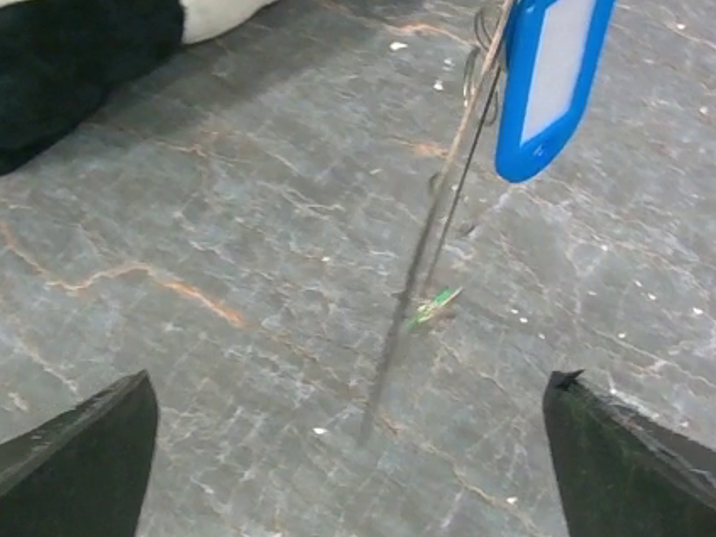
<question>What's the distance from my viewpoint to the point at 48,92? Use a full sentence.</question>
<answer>The depth of the point at 48,92 is 43.8 centimeters.</answer>
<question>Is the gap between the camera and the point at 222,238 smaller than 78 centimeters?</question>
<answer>Yes</answer>
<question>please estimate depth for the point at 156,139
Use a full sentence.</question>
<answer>The point at 156,139 lies at roughly 49.2 centimeters from the camera.</answer>
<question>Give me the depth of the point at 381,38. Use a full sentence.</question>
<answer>The depth of the point at 381,38 is 53.5 centimeters.</answer>
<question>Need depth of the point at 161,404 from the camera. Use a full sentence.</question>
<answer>From the lens, the point at 161,404 is about 39.7 centimeters away.</answer>
